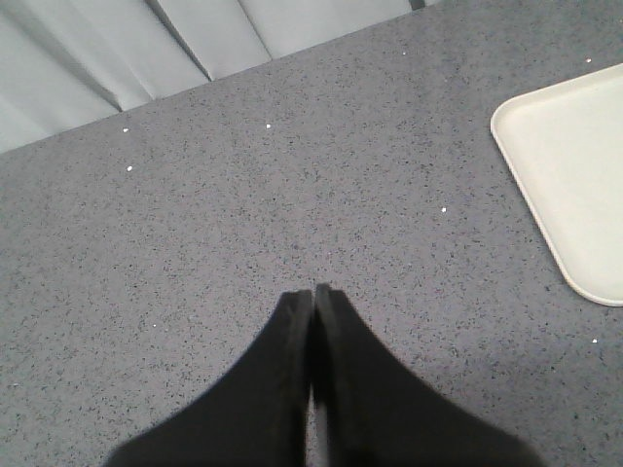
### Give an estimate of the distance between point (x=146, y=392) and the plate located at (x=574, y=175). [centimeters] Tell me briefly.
The estimated distance from the plate located at (x=574, y=175) to point (x=146, y=392) is 42.2 centimeters.

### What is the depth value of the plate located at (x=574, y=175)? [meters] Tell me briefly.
The z-distance from the camera to the plate located at (x=574, y=175) is 0.415 meters.

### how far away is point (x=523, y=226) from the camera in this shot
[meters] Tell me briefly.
Looking through the camera, point (x=523, y=226) is about 0.406 meters away.

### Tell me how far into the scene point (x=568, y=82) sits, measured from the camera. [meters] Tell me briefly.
The z-distance from the camera to point (x=568, y=82) is 0.456 meters.

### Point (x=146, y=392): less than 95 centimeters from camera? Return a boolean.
true

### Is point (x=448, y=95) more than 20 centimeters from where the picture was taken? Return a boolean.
true

